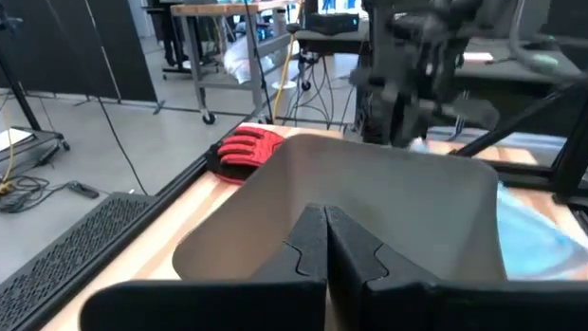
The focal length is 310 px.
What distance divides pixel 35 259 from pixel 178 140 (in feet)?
6.395

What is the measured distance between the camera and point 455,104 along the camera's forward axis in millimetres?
351

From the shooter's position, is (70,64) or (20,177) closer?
(20,177)

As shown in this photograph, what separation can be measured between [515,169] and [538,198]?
0.251ft

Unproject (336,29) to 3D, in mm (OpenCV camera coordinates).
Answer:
(129, -414, 935)

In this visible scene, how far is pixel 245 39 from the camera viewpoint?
259.0 centimetres

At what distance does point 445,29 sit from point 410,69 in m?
0.053

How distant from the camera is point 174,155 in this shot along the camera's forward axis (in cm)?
241.9

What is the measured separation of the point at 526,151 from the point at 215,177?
725 mm

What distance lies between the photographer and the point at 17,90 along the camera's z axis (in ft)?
8.139

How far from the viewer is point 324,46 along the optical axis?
3.130ft

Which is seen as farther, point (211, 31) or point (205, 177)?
point (211, 31)

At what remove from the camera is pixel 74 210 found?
1.888 meters

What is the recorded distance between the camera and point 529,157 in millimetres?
680

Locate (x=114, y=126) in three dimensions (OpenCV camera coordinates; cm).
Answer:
(-172.5, -37.2, 295.8)

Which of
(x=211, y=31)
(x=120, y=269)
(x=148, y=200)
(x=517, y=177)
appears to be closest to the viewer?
(x=120, y=269)

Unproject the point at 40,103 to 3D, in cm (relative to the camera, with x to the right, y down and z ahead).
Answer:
(-283.3, -68.8, 344.4)

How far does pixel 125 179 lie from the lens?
2.140m

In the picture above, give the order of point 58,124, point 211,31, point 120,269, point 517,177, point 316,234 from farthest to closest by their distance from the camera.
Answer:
point 211,31, point 58,124, point 517,177, point 120,269, point 316,234

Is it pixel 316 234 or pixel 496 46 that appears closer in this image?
pixel 316 234

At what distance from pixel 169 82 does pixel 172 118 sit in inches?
49.13

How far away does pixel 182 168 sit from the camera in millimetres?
2241

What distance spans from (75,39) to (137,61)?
59.6 centimetres
